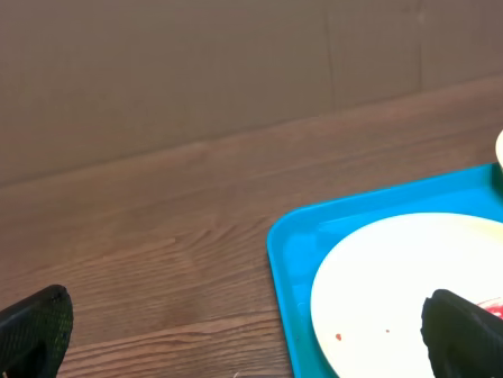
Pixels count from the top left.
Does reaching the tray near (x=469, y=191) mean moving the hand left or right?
right

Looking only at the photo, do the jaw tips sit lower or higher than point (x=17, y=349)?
higher

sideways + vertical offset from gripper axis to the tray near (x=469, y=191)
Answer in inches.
right by 8.6, down by 3.9

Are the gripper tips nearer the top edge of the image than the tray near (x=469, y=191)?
no

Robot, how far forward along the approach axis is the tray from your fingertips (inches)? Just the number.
9.6

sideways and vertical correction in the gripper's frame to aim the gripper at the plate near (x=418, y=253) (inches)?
right by 5.4, down by 4.5

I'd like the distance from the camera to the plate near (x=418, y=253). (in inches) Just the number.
11.6

